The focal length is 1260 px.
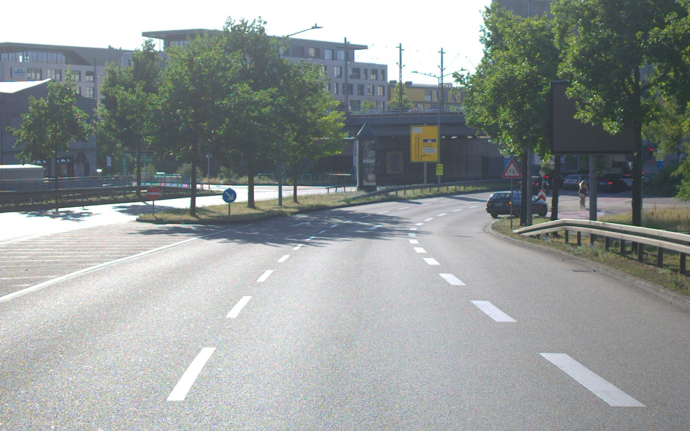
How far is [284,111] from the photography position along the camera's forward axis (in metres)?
61.5

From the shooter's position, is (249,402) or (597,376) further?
(597,376)

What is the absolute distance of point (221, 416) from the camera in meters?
8.61

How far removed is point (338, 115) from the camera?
76.7 m

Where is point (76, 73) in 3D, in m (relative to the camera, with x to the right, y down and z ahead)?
(-14.00, -7.35, 65.57)

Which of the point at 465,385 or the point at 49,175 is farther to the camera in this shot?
the point at 49,175

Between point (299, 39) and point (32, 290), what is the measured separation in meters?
48.2

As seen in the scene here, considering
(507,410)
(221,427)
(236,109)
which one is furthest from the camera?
(236,109)

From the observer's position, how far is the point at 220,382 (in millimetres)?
10104

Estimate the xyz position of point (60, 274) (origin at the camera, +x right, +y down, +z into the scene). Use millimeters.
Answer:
(-4845, 1004, 21400)

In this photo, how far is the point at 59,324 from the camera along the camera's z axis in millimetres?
14208

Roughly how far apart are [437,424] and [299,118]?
2211 inches

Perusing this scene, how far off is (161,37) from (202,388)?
232ft

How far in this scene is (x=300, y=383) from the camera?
32.9 feet

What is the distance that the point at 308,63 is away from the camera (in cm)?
6359

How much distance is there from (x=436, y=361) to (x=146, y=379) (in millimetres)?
2798

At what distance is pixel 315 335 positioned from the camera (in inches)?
532

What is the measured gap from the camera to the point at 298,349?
40.4 ft

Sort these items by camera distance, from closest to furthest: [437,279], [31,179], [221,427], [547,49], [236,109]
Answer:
1. [221,427]
2. [437,279]
3. [547,49]
4. [236,109]
5. [31,179]

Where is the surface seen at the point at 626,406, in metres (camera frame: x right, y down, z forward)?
(2.07, 1.39, 9.23)

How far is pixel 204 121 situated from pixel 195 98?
1275mm

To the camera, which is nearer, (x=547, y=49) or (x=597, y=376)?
(x=597, y=376)

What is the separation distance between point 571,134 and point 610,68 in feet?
29.3
